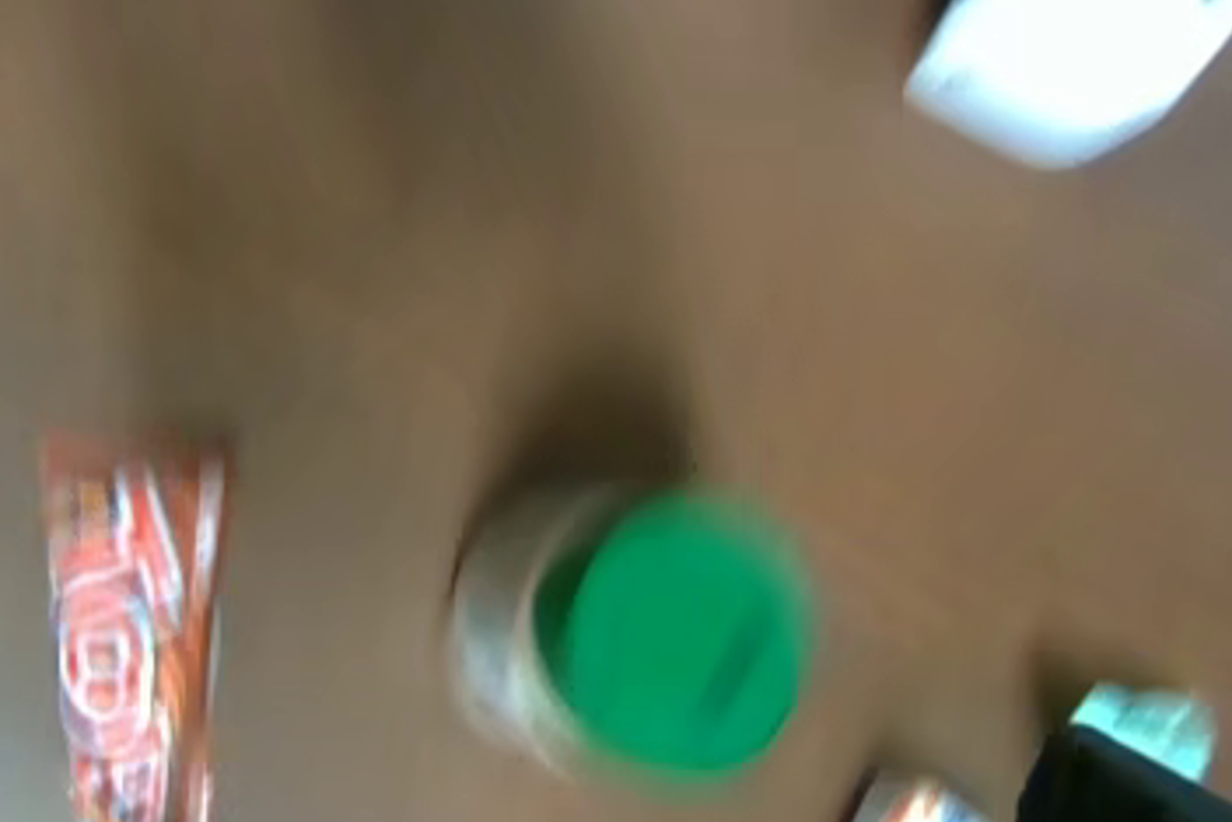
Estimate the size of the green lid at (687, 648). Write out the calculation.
Physical span: about 6.6 cm
Opposite edges: (610, 531), (757, 752)
Span in pixels = sqrt((757 - 610)^2 + (752 - 531)^2) = 265 px
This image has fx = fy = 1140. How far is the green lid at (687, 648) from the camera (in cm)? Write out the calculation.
Depth = focal length * physical span / span in pixels = 1140 * 6.6 / 265 = 28.4 cm
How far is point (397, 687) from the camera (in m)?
0.331
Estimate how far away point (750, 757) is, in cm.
27.4
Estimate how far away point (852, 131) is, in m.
0.417
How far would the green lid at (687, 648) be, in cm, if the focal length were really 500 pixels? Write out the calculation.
Depth = focal length * physical span / span in pixels = 500 * 6.6 / 265 = 12.5 cm
